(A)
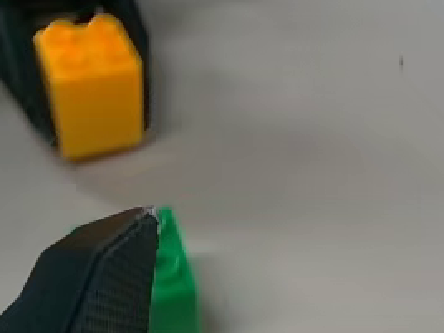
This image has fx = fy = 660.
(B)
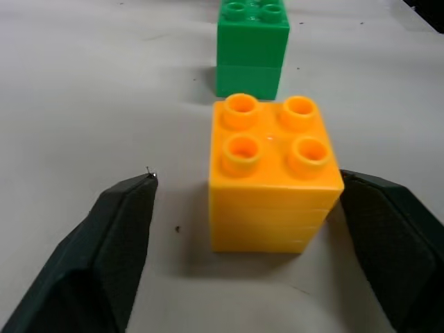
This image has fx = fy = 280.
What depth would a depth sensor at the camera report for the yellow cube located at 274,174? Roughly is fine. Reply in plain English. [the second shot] About 7 cm from the camera.
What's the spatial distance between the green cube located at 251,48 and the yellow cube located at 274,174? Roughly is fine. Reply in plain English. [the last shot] Roughly 8 cm in a straight line.
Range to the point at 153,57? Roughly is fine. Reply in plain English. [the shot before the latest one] About 30 cm.
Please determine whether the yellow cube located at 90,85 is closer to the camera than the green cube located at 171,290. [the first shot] No.
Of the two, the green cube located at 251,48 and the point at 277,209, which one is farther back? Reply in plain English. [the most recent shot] The more distant is the green cube located at 251,48.
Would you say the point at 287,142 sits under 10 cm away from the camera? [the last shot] Yes.
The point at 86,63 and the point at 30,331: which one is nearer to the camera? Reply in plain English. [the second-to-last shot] It looks like the point at 30,331 is nearer.
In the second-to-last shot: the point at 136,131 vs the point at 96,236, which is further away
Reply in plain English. The point at 136,131 is farther.
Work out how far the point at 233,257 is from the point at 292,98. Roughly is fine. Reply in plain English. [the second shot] I'd say 5 cm.
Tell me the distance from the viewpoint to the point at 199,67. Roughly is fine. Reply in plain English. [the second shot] I'd say 16 cm.
